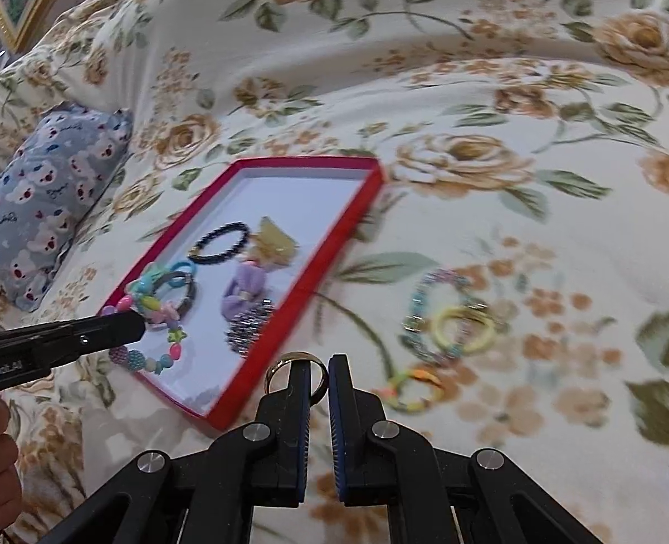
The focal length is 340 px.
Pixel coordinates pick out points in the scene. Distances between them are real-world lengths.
[request] how far the point at (525, 22) from the point at (517, 237)
Tell me briefly.
[reply] About 38.6 centimetres, straight-line.
[request] I'm trying to tell which is farther from the camera, the point at (525, 22) or the point at (42, 300). Tell me briefly.
[reply] Probably the point at (42, 300).
[request] Which would the camera see as farther away: the point at (187, 209) or the point at (517, 237)? Answer in a sentence.
[reply] The farther one is the point at (187, 209).
[request] Is the point at (277, 196) less than 20 centimetres away from where the picture was taken? Return a boolean.
[reply] false
[request] What is the distance between the camera and the point at (376, 334)? Answer in a sentence.
[reply] That's 22.8 centimetres.
[request] Report the depth value at the point at (550, 237). Answer in a sentence.
[reply] It's 22.2 centimetres away.
